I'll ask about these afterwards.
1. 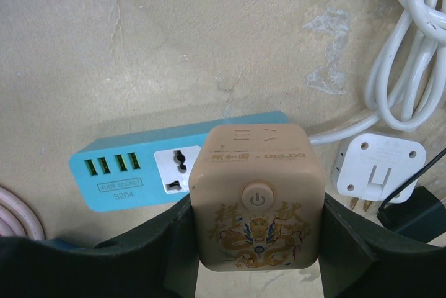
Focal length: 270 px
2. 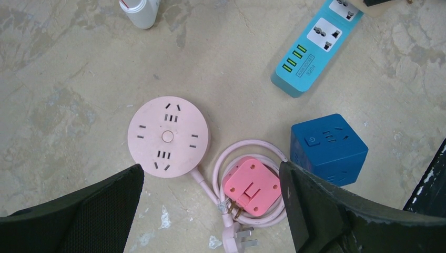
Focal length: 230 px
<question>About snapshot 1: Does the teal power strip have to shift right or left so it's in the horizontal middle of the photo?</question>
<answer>Right.</answer>
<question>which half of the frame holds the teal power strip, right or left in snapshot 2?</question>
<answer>Right.</answer>
